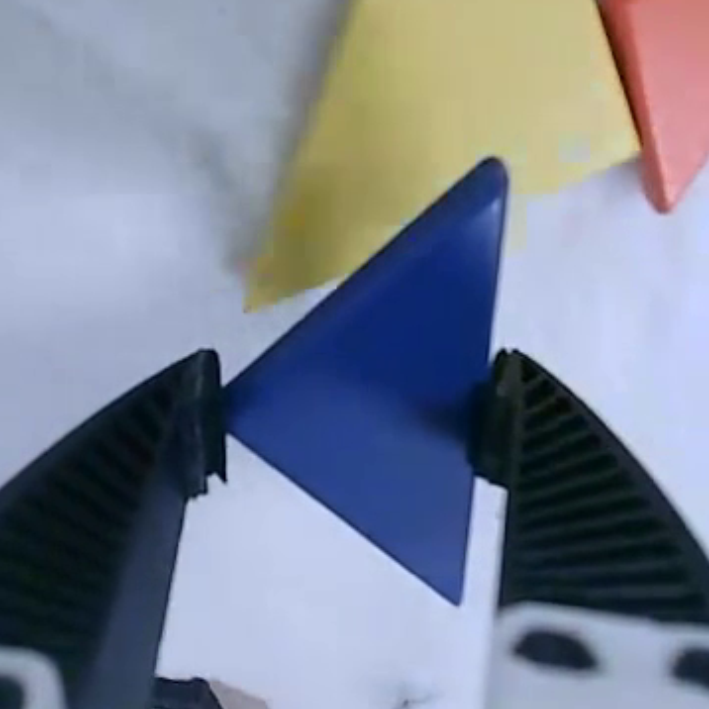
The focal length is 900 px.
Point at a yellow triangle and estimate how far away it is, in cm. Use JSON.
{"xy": [468, 58], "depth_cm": 13.5}
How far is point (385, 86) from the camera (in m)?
0.138
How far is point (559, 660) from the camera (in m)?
0.075
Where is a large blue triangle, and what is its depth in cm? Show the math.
Position in the image: (355, 405)
Edge pixels: (262, 356), (482, 383)
Apparent span = sqrt((482 - 262)^2 + (383 - 356)^2) = 222 px
True span ≈ 2.9 cm
Distance = focal length * true span / apparent span = 900 * 2.9 / 222 = 11.8 cm
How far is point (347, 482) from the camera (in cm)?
12.6
